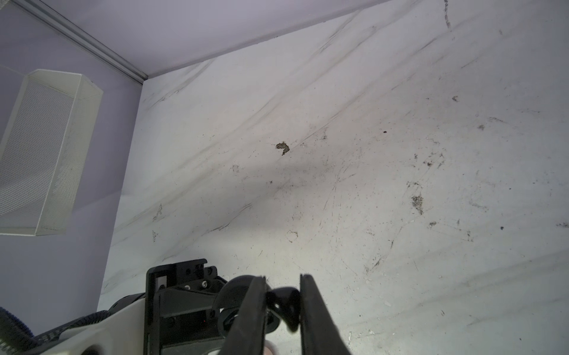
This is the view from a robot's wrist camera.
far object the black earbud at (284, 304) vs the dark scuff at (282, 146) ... dark scuff
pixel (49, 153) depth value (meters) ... 0.474
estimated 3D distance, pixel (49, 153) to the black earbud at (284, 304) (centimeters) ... 67.8
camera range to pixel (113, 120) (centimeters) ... 62.2
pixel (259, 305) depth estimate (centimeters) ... 7.4
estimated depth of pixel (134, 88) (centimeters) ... 69.0
